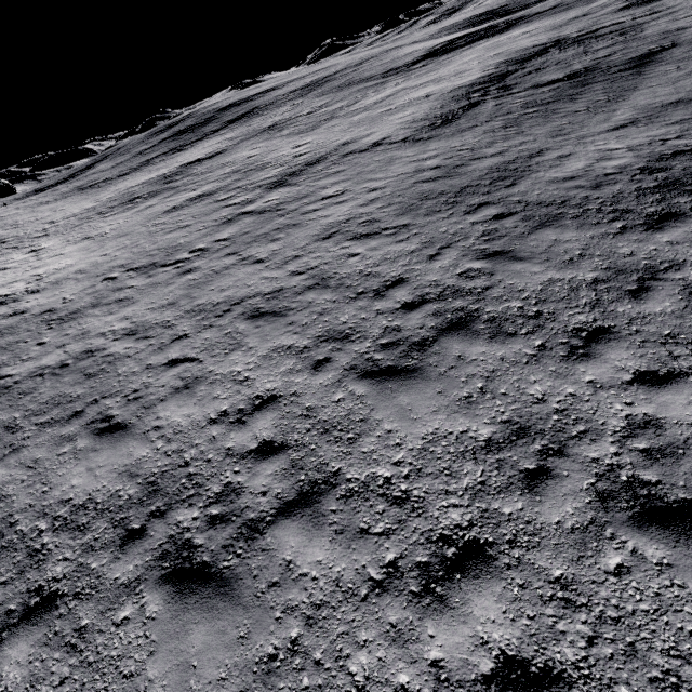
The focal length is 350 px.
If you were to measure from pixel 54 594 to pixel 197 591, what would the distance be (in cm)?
231

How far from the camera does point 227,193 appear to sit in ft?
67.7

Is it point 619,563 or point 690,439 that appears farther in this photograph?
point 690,439

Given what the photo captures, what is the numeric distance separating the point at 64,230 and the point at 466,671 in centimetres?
3557

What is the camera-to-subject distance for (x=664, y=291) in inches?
233

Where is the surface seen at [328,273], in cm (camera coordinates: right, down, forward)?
(-49, -202, 959)

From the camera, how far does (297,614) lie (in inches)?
156

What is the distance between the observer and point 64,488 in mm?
6309

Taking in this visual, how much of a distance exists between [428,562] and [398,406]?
2288mm

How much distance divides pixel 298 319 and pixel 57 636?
6.39 meters

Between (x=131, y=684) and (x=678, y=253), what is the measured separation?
34.8 ft

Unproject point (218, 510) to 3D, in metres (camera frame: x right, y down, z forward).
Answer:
(-1.91, 2.47, 5.19)

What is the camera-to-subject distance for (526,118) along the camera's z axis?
14.4 metres

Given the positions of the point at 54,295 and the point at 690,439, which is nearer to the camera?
the point at 690,439

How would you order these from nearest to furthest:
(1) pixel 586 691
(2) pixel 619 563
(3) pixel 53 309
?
(1) pixel 586 691 < (2) pixel 619 563 < (3) pixel 53 309

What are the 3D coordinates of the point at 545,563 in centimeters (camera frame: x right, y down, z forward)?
(214, 234, 371)

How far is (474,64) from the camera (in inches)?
989

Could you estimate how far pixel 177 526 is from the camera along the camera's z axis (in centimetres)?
518

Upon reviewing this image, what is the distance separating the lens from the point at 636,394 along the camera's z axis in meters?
4.77

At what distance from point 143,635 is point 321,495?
265 cm

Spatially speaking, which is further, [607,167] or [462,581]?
[607,167]

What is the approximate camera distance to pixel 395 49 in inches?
2064

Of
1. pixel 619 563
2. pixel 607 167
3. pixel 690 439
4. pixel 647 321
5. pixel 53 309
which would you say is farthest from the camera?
pixel 53 309
